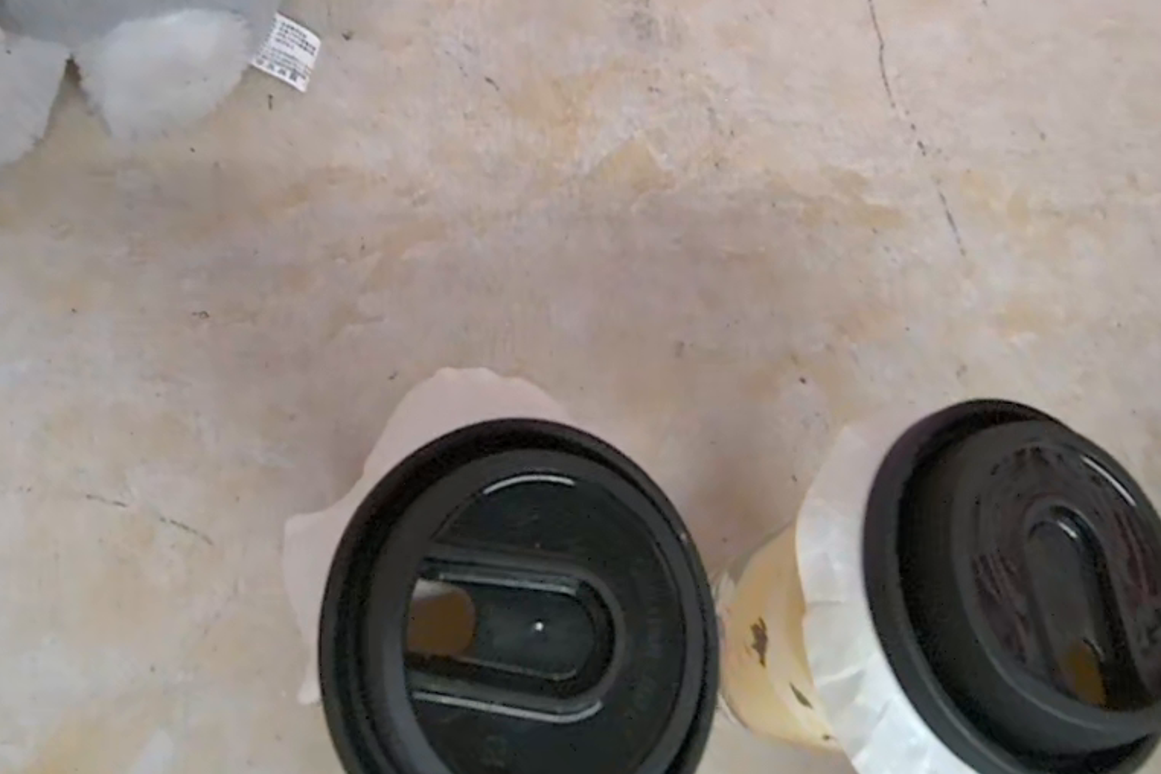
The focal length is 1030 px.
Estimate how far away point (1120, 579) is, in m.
0.249
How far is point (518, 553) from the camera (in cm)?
21.5
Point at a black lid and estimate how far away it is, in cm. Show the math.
Position in the image: (515, 619)
Edge pixels: (319, 655), (713, 655)
Apparent size = 713 - 319 = 394 px
Real size ≈ 8.2 cm
Distance from the camera = focal length · real size / apparent size = 1030 · 8.2 / 394 = 21.4 cm
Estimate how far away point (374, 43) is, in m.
0.470
